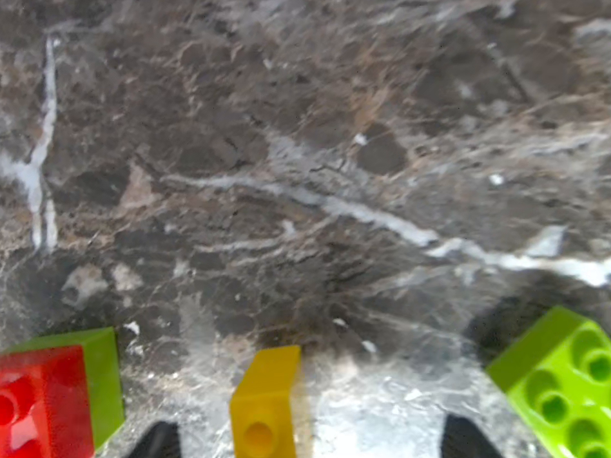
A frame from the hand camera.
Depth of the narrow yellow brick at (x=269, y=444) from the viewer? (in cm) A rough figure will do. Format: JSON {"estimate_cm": 11}
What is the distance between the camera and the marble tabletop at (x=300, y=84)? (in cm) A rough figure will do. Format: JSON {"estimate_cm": 15}
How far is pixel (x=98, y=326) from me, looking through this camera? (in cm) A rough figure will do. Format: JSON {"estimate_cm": 15}
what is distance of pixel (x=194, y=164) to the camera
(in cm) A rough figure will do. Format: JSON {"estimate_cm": 15}
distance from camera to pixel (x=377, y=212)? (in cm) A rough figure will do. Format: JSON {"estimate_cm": 15}
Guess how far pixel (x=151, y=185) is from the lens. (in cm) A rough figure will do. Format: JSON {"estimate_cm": 15}
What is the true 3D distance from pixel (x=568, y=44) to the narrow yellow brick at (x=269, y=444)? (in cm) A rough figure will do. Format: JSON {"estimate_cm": 15}
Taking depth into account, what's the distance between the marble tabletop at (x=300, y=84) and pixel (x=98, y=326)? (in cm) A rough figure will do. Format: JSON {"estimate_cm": 11}
